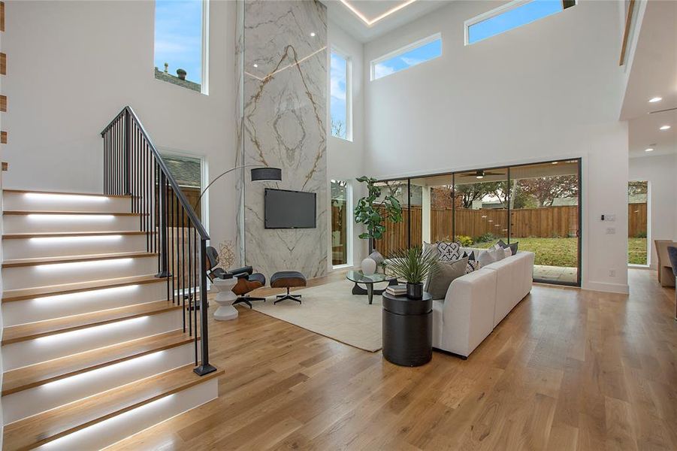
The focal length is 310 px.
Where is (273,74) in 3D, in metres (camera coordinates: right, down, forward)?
(-1.33, -3.06, 6.25)

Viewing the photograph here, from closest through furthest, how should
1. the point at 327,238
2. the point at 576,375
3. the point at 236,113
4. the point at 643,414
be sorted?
the point at 643,414 < the point at 576,375 < the point at 236,113 < the point at 327,238

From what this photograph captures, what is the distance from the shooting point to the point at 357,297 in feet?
16.7

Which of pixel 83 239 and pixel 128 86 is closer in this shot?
pixel 83 239

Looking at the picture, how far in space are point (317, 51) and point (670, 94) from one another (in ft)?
20.7

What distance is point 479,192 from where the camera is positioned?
6.92m

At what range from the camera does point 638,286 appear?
19.3 ft

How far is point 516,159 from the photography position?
6.37m

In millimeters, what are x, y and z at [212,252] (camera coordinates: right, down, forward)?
(-1826, 386, 4449)

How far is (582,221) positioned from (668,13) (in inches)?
157

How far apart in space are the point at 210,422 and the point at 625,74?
6.28 m

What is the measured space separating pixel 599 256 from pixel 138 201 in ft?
24.0

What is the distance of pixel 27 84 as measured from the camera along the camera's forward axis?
376 centimetres

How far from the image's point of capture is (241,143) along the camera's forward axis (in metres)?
5.78

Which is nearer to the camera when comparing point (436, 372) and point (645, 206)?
point (436, 372)

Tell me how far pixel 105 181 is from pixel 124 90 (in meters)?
1.38

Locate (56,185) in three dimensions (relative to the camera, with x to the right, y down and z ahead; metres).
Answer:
(-3.62, -0.52, 3.96)

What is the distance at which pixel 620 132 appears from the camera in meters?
5.38

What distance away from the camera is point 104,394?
6.29ft

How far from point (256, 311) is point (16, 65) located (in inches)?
165

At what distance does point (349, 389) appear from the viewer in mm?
2346

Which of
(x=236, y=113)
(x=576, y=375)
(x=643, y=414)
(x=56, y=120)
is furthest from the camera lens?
(x=236, y=113)
